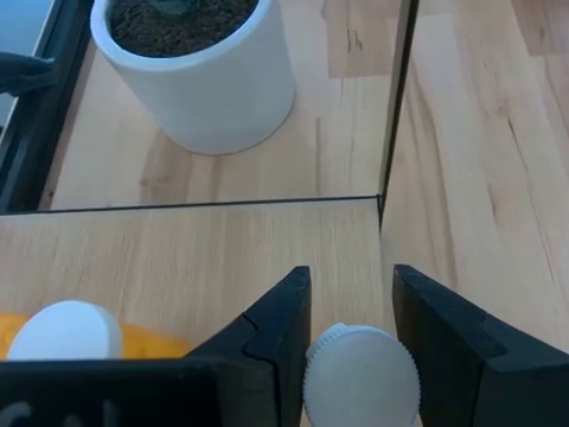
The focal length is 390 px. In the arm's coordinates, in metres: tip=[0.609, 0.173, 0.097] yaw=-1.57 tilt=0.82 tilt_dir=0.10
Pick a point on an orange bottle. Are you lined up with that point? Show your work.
Orange bottle: at (63, 338)
Where the gripper would land if it went straight down: (355, 318)
Error right in the picture ≈ -0.069 m
Error up in the picture ≈ -0.017 m
Picture right, in the arm's axes = (cos(yaw), sin(yaw)) = (cos(-1.57), sin(-1.57)) = (0.001, -1.000)
Picture up, in the arm's axes = (-sin(yaw), cos(yaw)) = (1.000, 0.001)
Move = error right * picture right + error up * picture up = -0.069 * (0.001, -1.000) + (-0.017) * (1.000, 0.001) = (-0.017, 0.069) m
Target = tip + move = (0.609, 0.173) + (-0.017, 0.069) = (0.592, 0.242) m
Distance to move = sqrt((-0.017)^2 + 0.069^2) = 0.071 m
Lined up (within 0.02 m)? 0.071 >= 0.02, so no
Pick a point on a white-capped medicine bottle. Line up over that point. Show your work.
White-capped medicine bottle: at (359, 370)
Where the gripper would land if it went straight down: (355, 318)
Error right in the picture ≈ 0.002 m
Error up in the picture ≈ -0.025 m
Picture right, in the arm's axes = (cos(yaw), sin(yaw)) = (cos(-1.57), sin(-1.57)) = (0.001, -1.000)
Picture up, in the arm's axes = (-sin(yaw), cos(yaw)) = (1.000, 0.001)
Move = error right * picture right + error up * picture up = 0.002 * (0.001, -1.000) + (-0.025) * (1.000, 0.001) = (-0.025, -0.002) m
Target = tip + move = (0.609, 0.173) + (-0.025, -0.002) = (0.584, 0.171) m
Distance to move = sqrt((-0.025)^2 + (-0.002)^2) = 0.025 m
Lined up already (within 0.02 m)? 0.025 >= 0.02, so no
